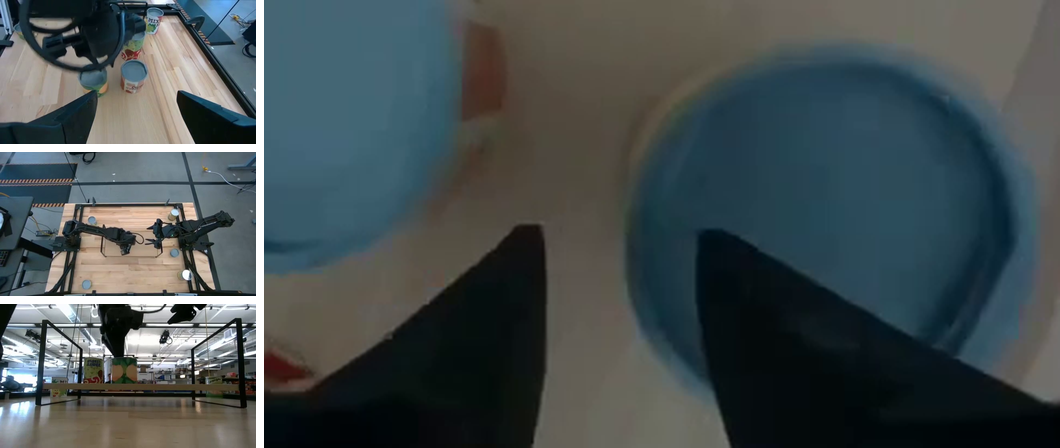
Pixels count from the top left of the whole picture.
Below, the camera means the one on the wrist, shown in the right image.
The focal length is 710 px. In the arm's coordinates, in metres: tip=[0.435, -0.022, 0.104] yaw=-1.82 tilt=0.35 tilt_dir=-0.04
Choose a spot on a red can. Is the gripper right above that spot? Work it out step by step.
Red can: at (280, 75)
Going straight down, the gripper lands at: (636, 256)
Gap right in the image ≈ -0.061 m
Gap up in the image ≈ 0.031 m
Image right, in the arm's axes = (cos(yaw), sin(yaw)) = (cos(-1.82), sin(-1.82)) = (-0.247, -0.969)
Image up, in the arm's axes = (-sin(yaw), cos(yaw)) = (0.969, -0.247)
Move = gap right · image right + gap up · image up = -0.061 · (-0.247, -0.969) + 0.031 · (0.969, -0.247) = (0.045, 0.051) m
Goal = tip + move = (0.435, -0.022) + (0.045, 0.051) = (0.480, 0.029) m
Length of the move = √(0.045² + 0.051²) = 0.068 m
Lined up (within 0.02 m)? 0.068 ≥ 0.02, so no
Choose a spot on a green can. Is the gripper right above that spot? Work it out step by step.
Green can: at (828, 216)
Going straight down, the gripper lands at: (636, 256)
Gap right in the image ≈ 0.032 m
Gap up in the image ≈ 0.006 m
Image right, in the arm's axes = (cos(yaw), sin(yaw)) = (cos(-1.82), sin(-1.82)) = (-0.247, -0.969)
Image up, in the arm's axes = (-sin(yaw), cos(yaw)) = (0.969, -0.247)
Move = gap right · image right + gap up · image up = 0.032 · (-0.247, -0.969) + 0.006 · (0.969, -0.247) = (-0.002, -0.032) m
Goal = tip + move = (0.435, -0.022) + (-0.002, -0.032) = (0.433, -0.054) m
Length of the move = √((-0.002)² + (-0.032)²) = 0.032 m
Lined up (within 0.02 m)? 0.032 ≥ 0.02, so no
